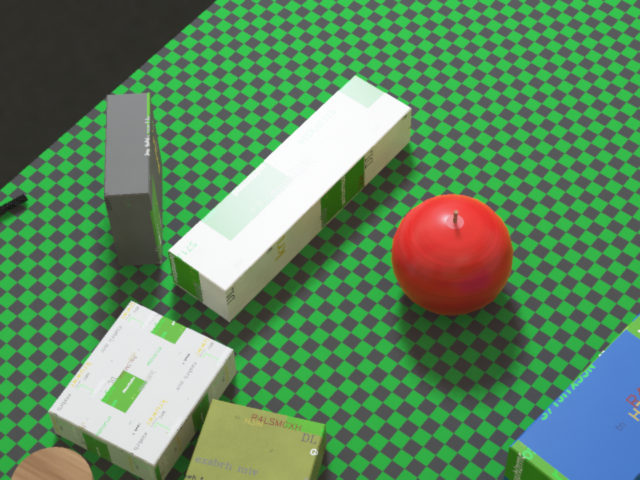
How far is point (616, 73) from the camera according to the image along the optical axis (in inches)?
41.21

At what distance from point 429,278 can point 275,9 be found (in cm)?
29.9

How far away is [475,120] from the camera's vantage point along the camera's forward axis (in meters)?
1.024

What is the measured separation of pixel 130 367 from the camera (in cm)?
88.1

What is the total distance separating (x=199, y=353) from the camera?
2.904 feet

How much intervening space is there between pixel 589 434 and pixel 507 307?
15.6 cm

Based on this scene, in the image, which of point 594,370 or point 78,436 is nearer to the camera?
point 594,370

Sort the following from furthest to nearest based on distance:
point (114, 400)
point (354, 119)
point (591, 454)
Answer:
point (354, 119)
point (114, 400)
point (591, 454)

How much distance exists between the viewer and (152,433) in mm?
854

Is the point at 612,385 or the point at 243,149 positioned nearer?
the point at 612,385

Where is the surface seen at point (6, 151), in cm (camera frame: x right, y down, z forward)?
(-30.3, -8.6, 142.1)

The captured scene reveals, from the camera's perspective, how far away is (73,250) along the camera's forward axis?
3.171ft

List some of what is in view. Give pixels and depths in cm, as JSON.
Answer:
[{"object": "box", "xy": [290, 197], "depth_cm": 94.3}]

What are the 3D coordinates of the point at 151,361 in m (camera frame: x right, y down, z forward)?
(-0.101, 0.073, 0.883)

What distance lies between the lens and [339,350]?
0.918m

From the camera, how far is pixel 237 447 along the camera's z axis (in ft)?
2.787

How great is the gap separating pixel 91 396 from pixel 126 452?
4.3cm

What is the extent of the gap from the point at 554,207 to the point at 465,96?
11.2 centimetres
